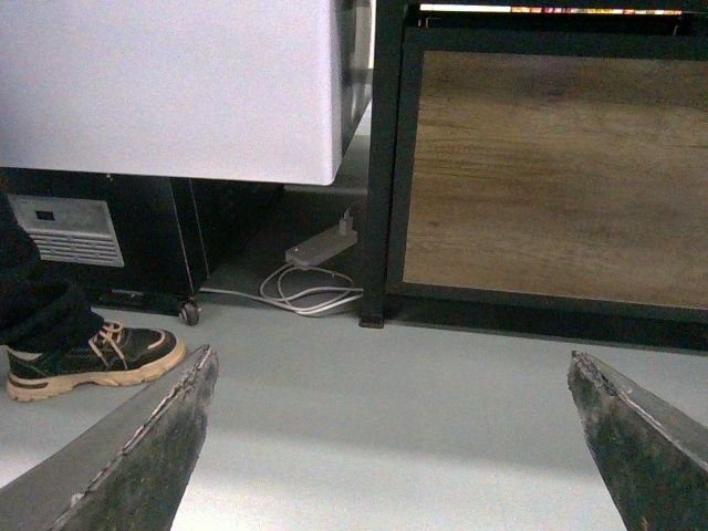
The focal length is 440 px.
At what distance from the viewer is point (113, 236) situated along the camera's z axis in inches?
35.30

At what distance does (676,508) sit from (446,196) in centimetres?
74.7

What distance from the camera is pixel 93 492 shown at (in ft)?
0.20

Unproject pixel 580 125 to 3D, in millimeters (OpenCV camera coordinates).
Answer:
(363, -230, 699)

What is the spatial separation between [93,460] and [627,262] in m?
0.92

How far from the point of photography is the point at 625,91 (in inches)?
26.01

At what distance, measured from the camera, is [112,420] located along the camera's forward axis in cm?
7.3

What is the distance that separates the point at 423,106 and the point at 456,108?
0.05 meters

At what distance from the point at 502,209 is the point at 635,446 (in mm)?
760

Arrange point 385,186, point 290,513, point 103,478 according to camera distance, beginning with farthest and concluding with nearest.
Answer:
point 385,186
point 290,513
point 103,478

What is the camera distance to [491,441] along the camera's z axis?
71.3cm

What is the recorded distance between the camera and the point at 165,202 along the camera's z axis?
84.5 centimetres

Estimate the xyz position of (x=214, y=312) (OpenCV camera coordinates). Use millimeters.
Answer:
(-313, 96, 992)

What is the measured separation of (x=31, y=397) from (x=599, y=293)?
42.07 inches

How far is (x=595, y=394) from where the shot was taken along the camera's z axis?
0.09 metres

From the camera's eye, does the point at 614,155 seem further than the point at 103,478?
Yes

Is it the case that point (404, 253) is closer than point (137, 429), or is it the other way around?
point (137, 429)

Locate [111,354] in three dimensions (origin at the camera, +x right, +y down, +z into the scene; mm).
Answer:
(-437, 153, 791)

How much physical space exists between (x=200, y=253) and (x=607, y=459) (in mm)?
951

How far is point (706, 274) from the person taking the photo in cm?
79.9

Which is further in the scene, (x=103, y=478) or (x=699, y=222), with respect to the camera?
(x=699, y=222)

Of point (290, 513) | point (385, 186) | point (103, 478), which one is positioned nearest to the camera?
point (103, 478)

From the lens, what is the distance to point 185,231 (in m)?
0.89
